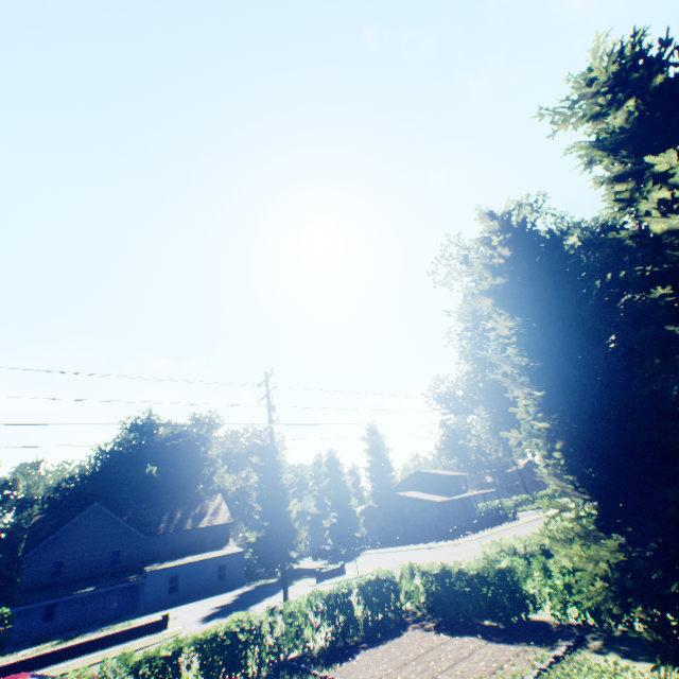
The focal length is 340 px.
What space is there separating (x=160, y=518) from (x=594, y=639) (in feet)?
154

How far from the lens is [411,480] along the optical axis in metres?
62.6

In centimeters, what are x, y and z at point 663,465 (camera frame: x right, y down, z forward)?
(700, 272, 733)

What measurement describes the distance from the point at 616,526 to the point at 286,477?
38.2m

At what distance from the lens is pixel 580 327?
27.7 ft

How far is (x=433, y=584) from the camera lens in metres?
15.0

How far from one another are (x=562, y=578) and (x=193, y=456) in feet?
196

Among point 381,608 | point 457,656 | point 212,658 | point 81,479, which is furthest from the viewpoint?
point 81,479

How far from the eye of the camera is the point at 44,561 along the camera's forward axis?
34344mm

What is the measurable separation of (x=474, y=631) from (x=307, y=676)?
18.8 feet

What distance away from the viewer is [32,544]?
3506cm

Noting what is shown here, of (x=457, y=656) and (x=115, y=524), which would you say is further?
(x=115, y=524)

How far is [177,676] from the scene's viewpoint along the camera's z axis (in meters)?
10.1

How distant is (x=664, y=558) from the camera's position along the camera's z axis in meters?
6.48

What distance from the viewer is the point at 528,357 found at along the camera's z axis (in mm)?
9430

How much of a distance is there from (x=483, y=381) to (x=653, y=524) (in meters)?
21.5

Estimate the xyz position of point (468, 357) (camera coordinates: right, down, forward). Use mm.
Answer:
(9273, 1259, 24422)

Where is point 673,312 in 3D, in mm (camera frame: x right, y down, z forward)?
(7763, -629, 7898)

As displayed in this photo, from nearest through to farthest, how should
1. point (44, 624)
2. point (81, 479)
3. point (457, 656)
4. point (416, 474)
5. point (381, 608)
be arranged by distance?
point (457, 656) < point (381, 608) < point (44, 624) < point (81, 479) < point (416, 474)

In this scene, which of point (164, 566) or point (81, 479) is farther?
point (81, 479)

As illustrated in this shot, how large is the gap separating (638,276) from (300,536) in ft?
131

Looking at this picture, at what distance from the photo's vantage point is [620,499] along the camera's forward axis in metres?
7.40

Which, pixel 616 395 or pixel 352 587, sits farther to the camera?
pixel 352 587
